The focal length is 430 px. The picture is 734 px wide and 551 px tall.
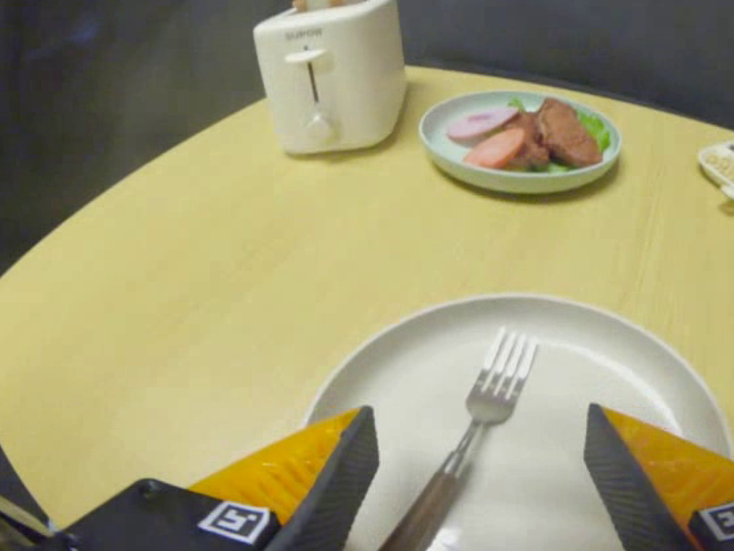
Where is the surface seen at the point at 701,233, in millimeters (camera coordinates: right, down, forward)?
(282, -38, 287)

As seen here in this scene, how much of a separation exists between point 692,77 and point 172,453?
805 millimetres

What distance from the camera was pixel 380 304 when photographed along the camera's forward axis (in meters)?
0.298

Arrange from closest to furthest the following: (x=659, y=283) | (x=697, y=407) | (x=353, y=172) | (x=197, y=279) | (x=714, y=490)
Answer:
(x=714, y=490), (x=697, y=407), (x=659, y=283), (x=197, y=279), (x=353, y=172)

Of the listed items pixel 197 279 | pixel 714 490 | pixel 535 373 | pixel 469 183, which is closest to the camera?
pixel 714 490

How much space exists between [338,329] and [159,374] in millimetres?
144

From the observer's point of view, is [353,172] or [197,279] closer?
[197,279]

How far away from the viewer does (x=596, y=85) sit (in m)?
0.577

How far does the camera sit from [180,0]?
2.004 ft

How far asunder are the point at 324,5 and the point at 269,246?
0.990ft

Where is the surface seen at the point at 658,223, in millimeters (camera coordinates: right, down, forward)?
(246, -49, 307)

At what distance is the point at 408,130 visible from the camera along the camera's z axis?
49.6 cm

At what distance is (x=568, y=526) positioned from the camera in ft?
0.518

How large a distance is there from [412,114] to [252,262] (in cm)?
32.7

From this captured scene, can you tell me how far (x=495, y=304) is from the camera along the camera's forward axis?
24.2 cm

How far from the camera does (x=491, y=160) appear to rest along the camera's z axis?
362 millimetres

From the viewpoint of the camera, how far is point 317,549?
8.4 cm

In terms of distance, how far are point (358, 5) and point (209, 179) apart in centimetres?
27.2

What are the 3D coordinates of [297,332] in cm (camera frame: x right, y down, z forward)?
(-4.9, 4.4, 29.2)

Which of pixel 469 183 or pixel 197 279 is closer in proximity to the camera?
pixel 197 279

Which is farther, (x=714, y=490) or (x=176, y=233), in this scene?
(x=176, y=233)

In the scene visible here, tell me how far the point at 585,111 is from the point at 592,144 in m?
0.096

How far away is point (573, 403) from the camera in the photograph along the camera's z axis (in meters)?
0.204
